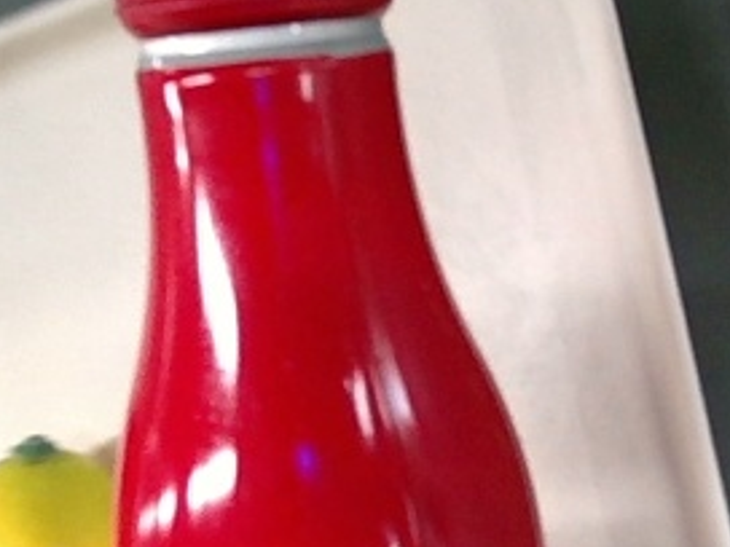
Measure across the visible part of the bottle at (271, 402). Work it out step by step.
Real span ≈ 3.7 cm
Endpoints: (130, 408), (498, 393)
Apparent span = √((498 − 130)² + (408 − 393)²) = 368 px
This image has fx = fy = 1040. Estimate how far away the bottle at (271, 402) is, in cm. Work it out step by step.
Depth = focal length × real span / apparent span = 1040 × 3.7 / 368 = 10.5 cm
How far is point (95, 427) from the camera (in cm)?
22.3
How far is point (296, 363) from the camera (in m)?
0.096
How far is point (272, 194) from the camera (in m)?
0.094
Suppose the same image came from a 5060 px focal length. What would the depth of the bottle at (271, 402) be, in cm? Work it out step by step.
Depth = focal length × real span / apparent span = 5060 × 3.7 / 368 = 50.9 cm
